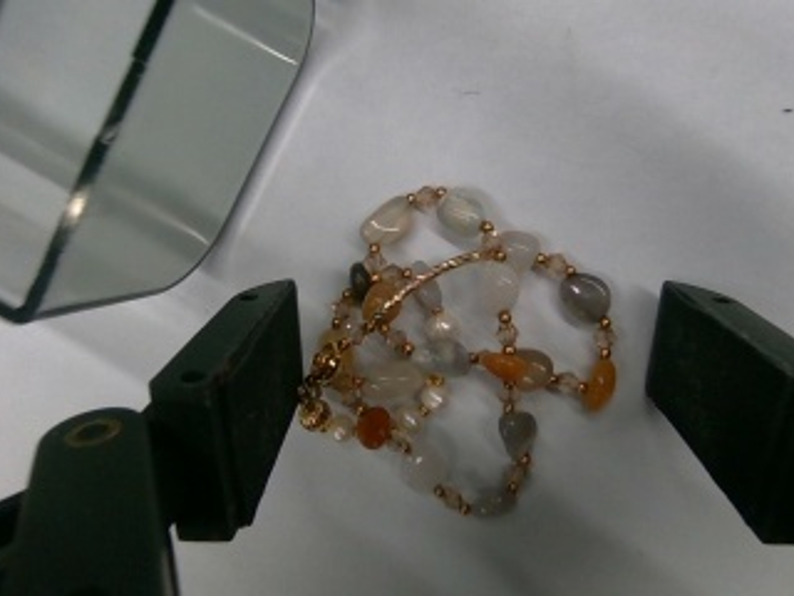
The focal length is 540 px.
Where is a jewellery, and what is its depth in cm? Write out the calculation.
Position in the image: (393, 391)
Edges: (402, 464), (529, 233)
Size in the image = √((529 - 402)² + (464 - 233)²) = 264 px
Real size ≈ 5.2 cm
Depth = focal length · real size / size in the image = 540 · 5.2 / 264 = 10.6 cm
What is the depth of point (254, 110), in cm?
10.5
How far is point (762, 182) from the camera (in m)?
0.102
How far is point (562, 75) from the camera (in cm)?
10.2
